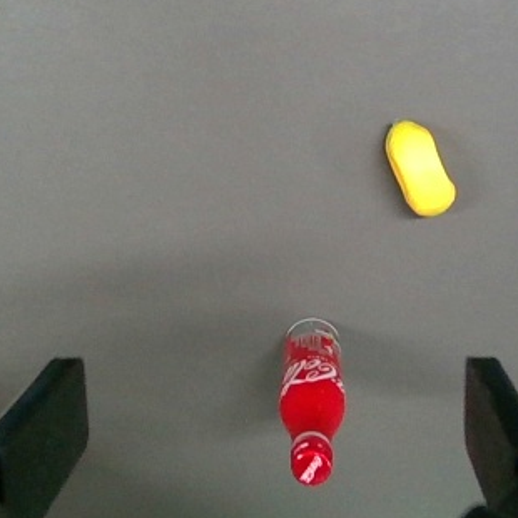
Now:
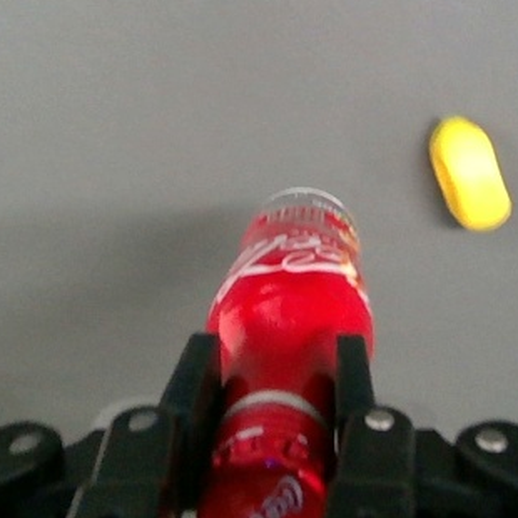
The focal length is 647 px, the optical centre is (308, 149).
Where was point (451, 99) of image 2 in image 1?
[400, 104]
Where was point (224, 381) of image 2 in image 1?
moved
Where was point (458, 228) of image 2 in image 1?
[412, 215]
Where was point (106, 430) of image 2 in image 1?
on the gripper
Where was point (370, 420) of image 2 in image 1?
on the gripper
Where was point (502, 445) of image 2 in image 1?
on the gripper
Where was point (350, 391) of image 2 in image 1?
on the gripper
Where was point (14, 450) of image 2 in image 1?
on the gripper
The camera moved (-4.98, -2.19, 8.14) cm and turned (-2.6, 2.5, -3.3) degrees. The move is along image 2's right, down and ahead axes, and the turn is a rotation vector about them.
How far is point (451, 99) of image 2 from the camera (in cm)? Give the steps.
In image 1: (400, 104)
Lens distortion: small
With the camera's turn undone = (400, 104) rotated by (2.6, -2.5, 3.3) degrees = (375, 79)
Parallax in x = 375 - 451 = -76 px
Pixels from centre = 375 - 308 = 67 px
Depth = (focal length * move right - pixels from centre * move ahead) / parallax = (647 * (-4.98) - 67 * 8.14) / (-76) = (-3222.06 - 545.38) / (-76) = -3767.44 / (-76) = 49.6 cm
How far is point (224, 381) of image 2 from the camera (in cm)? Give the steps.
In image 1: it moved, so can't triangulate
Depth by eye ≈ 14.2 cm
